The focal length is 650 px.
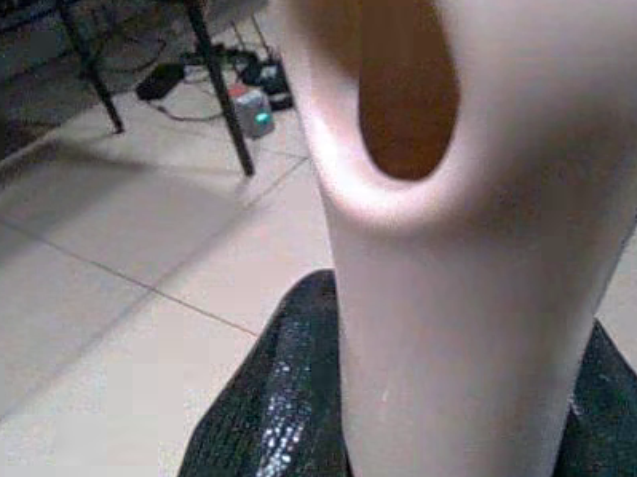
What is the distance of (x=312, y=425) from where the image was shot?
0.204 ft

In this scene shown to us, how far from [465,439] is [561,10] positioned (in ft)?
0.113

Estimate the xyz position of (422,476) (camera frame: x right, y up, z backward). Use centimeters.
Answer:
(0.9, -2.1, -5.7)

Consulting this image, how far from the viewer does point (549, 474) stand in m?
0.061

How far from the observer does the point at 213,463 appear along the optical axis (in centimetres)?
6.3

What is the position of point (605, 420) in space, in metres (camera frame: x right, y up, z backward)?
(0.028, -0.018, -0.062)

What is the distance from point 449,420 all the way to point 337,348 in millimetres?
17

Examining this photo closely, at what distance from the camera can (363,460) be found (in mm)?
61

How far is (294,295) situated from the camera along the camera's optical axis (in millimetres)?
79

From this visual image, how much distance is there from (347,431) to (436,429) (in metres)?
0.011

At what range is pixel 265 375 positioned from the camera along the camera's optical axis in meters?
0.067

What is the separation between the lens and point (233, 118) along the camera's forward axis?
56.35 inches

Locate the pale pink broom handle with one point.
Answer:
(489, 173)

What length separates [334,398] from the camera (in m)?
0.064
